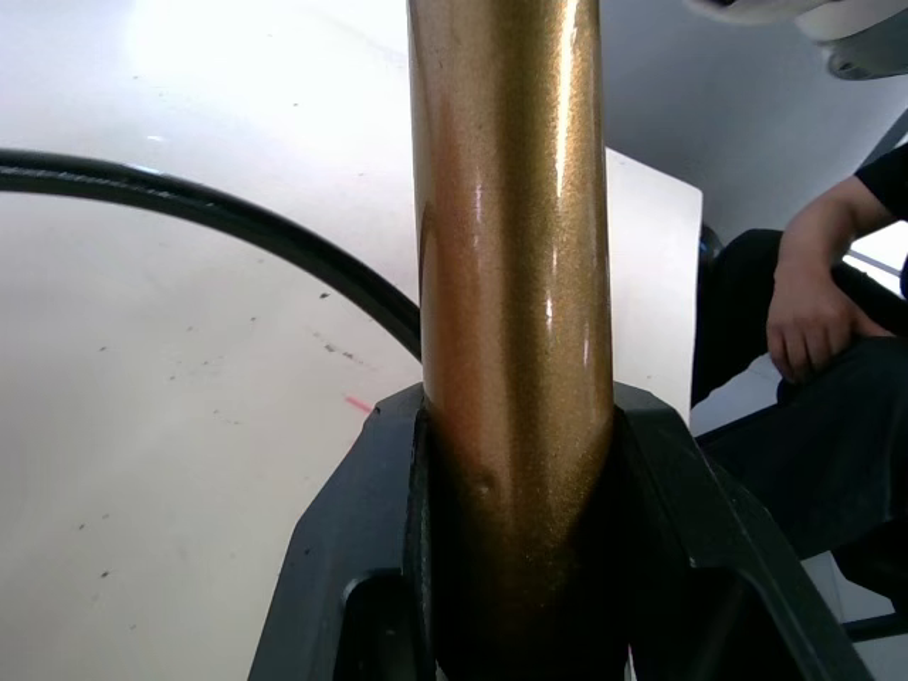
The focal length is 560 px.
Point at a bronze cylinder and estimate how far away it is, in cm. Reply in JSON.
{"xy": [505, 74], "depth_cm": 6.7}
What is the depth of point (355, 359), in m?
0.225
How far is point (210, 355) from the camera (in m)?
0.203
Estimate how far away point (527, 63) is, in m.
0.067
